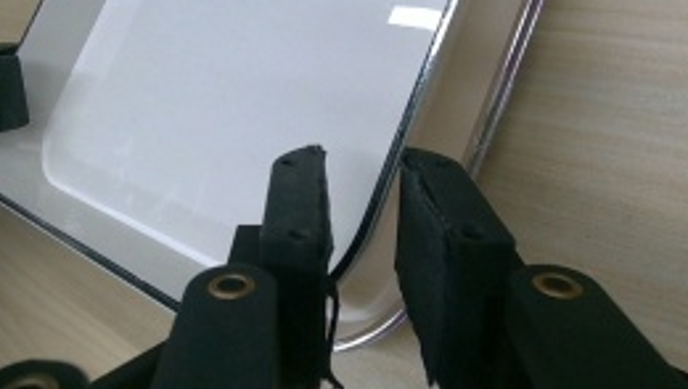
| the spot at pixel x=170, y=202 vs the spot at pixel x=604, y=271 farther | spot at pixel x=170, y=202 |
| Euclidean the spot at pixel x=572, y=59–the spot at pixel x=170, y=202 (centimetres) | 12.2 |
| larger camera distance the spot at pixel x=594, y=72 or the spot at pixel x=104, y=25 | spot at pixel x=104, y=25 |
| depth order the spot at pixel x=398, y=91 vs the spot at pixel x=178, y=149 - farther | spot at pixel x=178, y=149 |
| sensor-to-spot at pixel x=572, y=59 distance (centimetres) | 15.7 |
